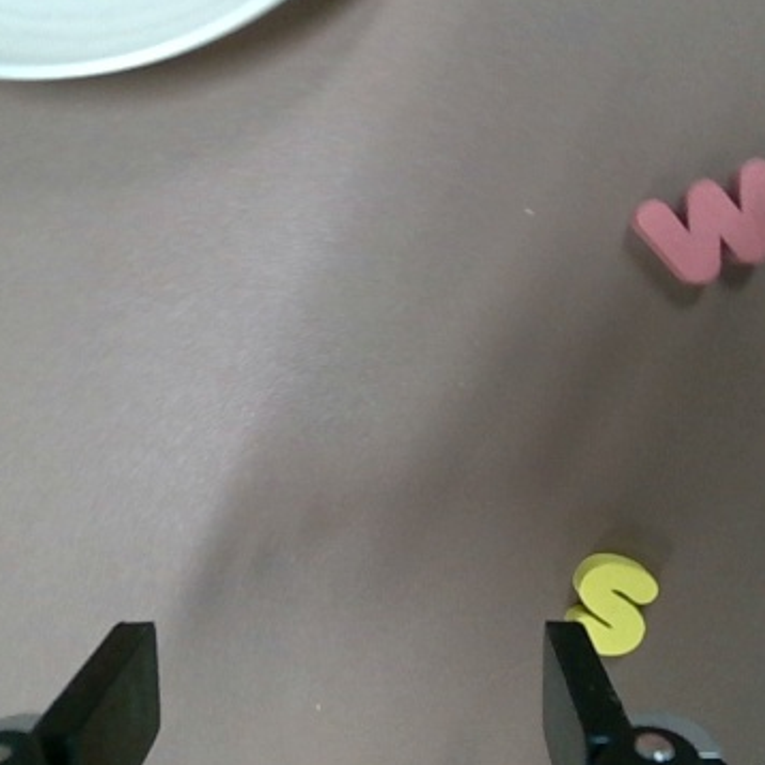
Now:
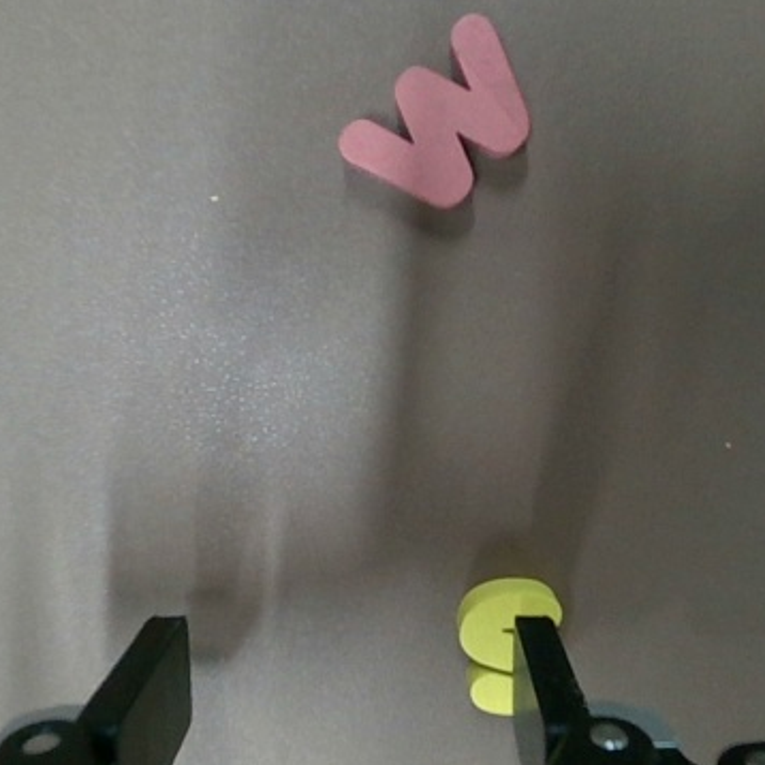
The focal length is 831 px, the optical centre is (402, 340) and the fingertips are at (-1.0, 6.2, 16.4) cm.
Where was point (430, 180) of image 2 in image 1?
[689, 261]
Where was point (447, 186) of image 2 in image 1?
[699, 270]
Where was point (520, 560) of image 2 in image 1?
[632, 545]
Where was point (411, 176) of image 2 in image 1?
[678, 253]
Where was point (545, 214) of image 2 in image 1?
[751, 314]
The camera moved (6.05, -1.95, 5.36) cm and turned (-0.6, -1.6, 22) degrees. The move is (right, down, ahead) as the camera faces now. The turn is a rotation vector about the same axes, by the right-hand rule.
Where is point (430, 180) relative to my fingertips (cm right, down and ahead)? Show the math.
In image 1: (689, 261)
Lens distortion: small
Without the rotation = (689, 261) rotated by (0.6, 1.6, -22) degrees = (662, 144)
Parallax in x = 662 - 430 = 232 px
Pixels from centre = 662 - 402 = 260 px
Depth = (focal length × move right - pixels from centre × move ahead) / parallax = (831 × 6.05 - 260 × 5.36) / 232 = (5027.55 - 1393.6) / 232 = 3633.95 / 232 = 15.7 cm
Right of the camera = (x - centre x) × depth / focal length = (430 - 402) × 15.7 / 831 = 0.5 cm
Down from the camera = (y - centre y) × depth / focal length = (180 - 340) × 15.7 / 831 = -3.0 cm
From the fingertips = (right, down, depth) - fingertips = (0.5, -3.0, 15.7) - (-1.0, 6.2, 16.4) = (1.5, -9.2, -0.7) cm
Between the fingers? no
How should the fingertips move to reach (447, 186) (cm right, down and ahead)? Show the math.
In image 1: (699, 270)
Lens distortion: small
Without the rotation = (699, 270) rotated by (0.6, 1.6, -22) degrees = (675, 149)
Parallax in x = 675 - 447 = 228 px
Pixels from centre = 675 - 402 = 273 px
Depth = (focal length × move right - pixels from centre × move ahead) / parallax = (831 × 6.05 - 273 × 5.36) / 228 = (5027.55 - 1463.28) / 228 = 3564.27 / 228 = 15.6 cm
Right of the camera = (x - centre x) × depth / focal length = (447 - 402) × 15.6 / 831 = 0.8 cm
Down from the camera = (y - centre y) × depth / focal length = (186 - 340) × 15.6 / 831 = -2.9 cm
From the fingertips = (right, down, depth) - fingertips = (0.8, -2.9, 15.6) - (-1.0, 6.2, 16.4) = (1.8, -9.1, -0.8) cm
Between the fingers? no
